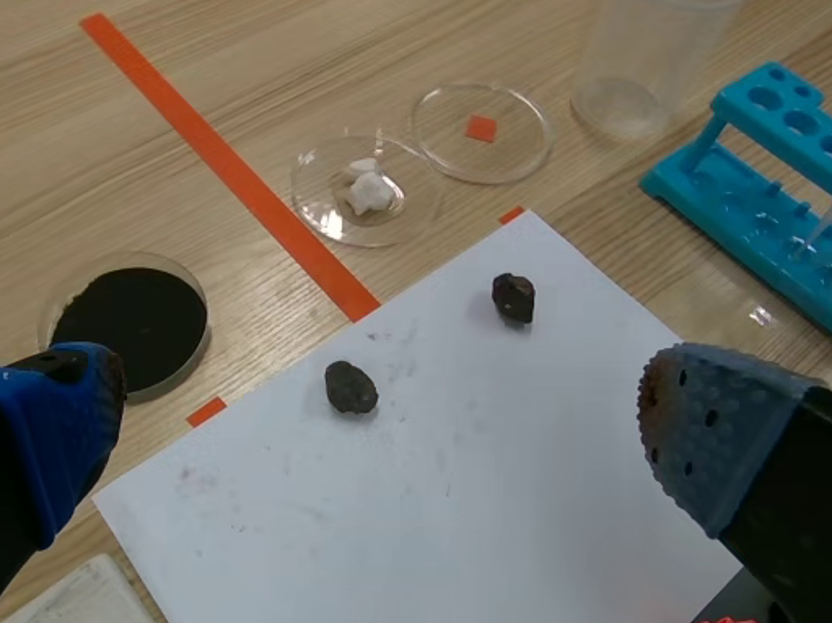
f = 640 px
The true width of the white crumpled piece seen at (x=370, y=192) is 0.026 meters.
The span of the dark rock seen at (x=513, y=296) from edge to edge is 0.021 meters.
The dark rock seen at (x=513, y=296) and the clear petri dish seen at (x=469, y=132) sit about 0.143 meters from each other.
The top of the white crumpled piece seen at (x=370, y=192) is 0.017 meters above the work surface.
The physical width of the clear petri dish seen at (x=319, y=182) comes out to 0.091 meters.
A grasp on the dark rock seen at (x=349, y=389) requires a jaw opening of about 0.024 meters.
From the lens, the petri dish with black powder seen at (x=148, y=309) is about 0.346 meters away.
